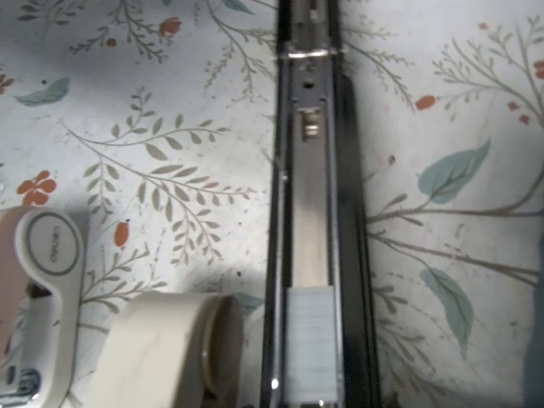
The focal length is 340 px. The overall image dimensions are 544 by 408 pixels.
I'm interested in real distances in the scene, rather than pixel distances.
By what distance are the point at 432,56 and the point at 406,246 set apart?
3.17 inches

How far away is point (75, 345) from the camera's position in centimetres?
12.7

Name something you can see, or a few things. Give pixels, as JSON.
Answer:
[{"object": "staples", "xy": [311, 347]}, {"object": "opened stapler", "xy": [311, 176]}]

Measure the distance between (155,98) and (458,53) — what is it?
133 millimetres

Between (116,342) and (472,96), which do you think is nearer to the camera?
(116,342)

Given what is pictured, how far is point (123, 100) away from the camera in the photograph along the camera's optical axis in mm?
171

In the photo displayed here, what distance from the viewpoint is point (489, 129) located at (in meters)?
0.12

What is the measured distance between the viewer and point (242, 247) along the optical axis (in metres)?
0.12

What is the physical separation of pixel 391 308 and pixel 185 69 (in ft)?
0.44

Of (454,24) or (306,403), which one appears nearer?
(306,403)

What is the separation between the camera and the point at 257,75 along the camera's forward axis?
0.516ft

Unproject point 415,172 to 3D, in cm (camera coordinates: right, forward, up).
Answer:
(5.4, 12.0, 1.1)

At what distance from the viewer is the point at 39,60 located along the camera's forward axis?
196 mm

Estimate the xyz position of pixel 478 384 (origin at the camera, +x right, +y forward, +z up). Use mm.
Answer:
(61, 88, -50)

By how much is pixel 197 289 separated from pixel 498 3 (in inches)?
6.62

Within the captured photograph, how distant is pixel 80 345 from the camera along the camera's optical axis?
0.416 feet

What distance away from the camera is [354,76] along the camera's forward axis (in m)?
0.14

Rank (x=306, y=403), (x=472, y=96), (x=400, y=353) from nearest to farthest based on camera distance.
(x=306, y=403)
(x=400, y=353)
(x=472, y=96)
